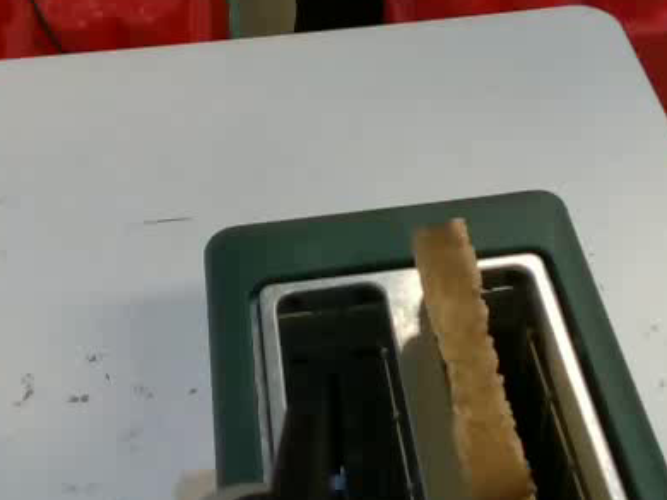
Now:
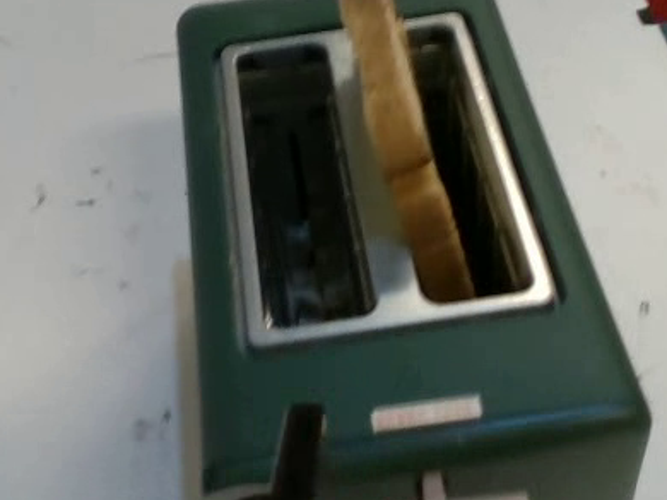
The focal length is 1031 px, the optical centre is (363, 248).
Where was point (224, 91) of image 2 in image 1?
[263, 341]
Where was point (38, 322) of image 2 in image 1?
out of view
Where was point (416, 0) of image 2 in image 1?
[486, 236]
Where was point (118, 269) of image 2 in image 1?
[114, 484]
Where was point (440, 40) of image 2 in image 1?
[514, 282]
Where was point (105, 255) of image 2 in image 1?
[99, 466]
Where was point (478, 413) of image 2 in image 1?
out of view
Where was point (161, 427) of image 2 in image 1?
out of view
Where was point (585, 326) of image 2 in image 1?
out of view
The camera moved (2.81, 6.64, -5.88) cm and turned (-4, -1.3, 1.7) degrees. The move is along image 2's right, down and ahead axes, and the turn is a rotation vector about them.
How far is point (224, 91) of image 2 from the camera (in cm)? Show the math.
Same point in image 1: (263, 341)
Lens distortion: small
Corrected for the turn = (263, 341) rotated by (4, 1.3, -1.7) degrees = (289, 271)
Disparity in y = 271 − 91 = 180 px
Pixels from centre = 271 − 248 = 23 px
Depth = (focal length × move down − pixels from centre × move ahead) ÷ disparity = (1031 × 6.64 − 23 × (-5.88)) ÷ 180 = (6845.84 − (-135.24)) ÷ 180 = 6981.08 ÷ 180 = 38.8 cm
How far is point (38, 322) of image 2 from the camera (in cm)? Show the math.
Same point in image 1: out of view, so can't triangulate
Depth ≈ 52.1 cm
